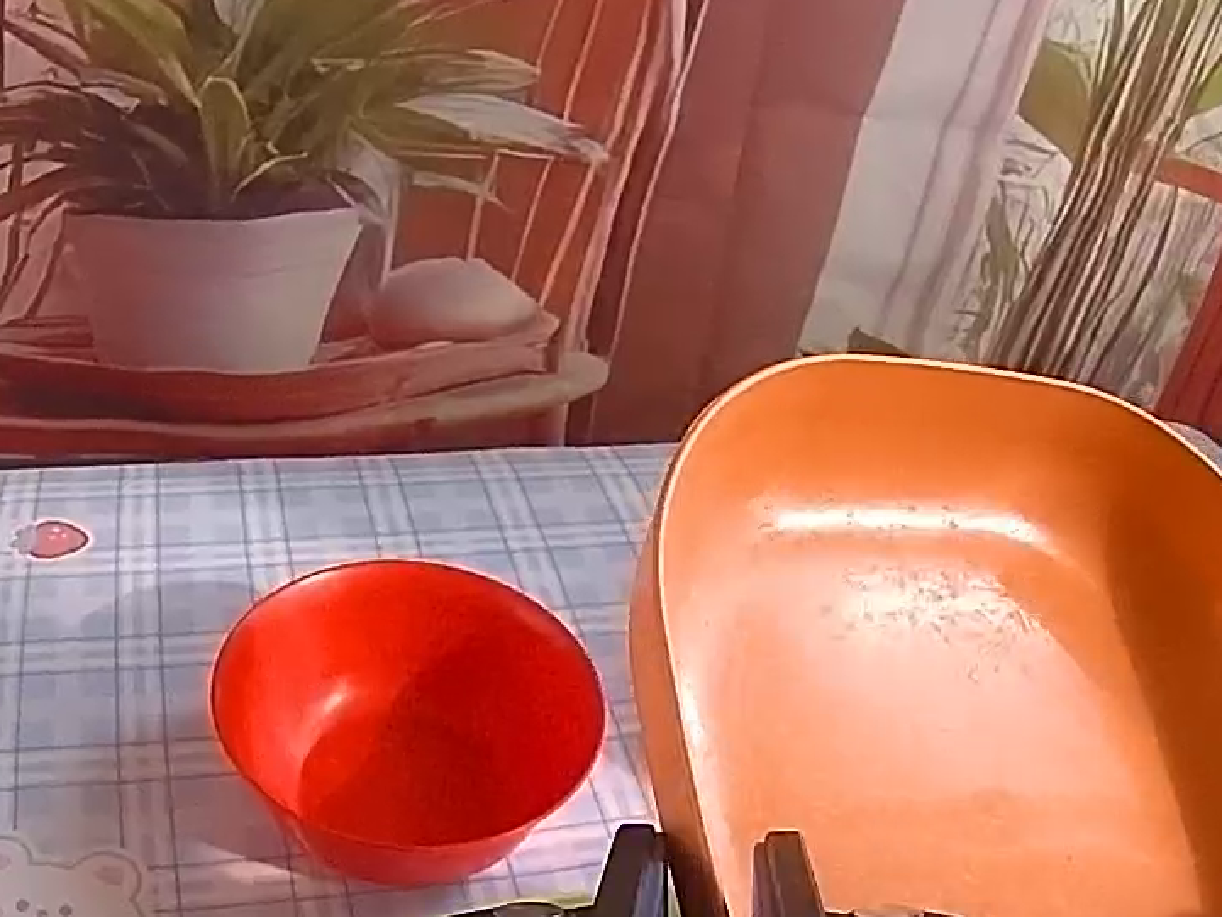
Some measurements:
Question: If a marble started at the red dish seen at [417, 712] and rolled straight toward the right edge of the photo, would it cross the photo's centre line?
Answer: yes

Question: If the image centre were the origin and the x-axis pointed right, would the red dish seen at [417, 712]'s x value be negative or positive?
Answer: negative

